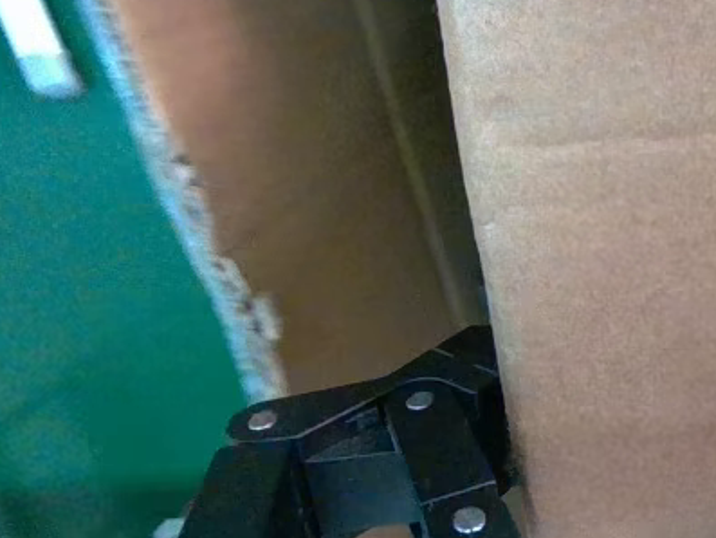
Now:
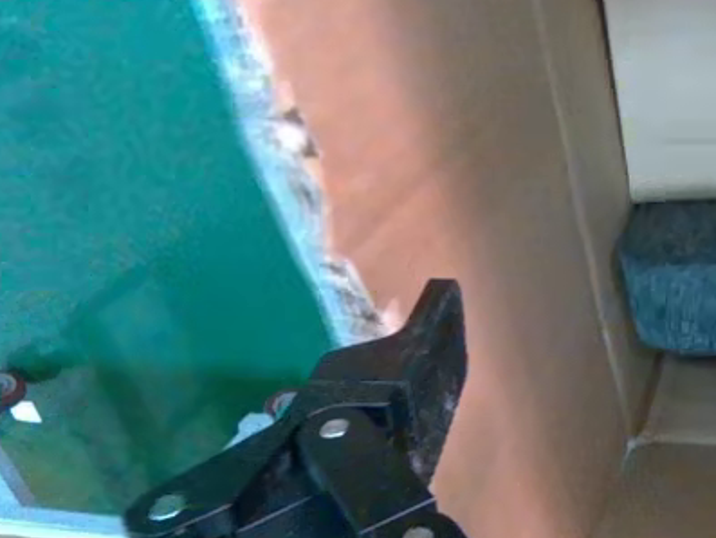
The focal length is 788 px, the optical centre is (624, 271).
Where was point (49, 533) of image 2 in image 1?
out of view
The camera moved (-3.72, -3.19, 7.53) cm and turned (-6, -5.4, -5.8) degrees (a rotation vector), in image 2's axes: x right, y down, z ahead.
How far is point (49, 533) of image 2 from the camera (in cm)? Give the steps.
Match in image 1: out of view, so can't triangulate
Depth by eye ≈ 101.8 cm
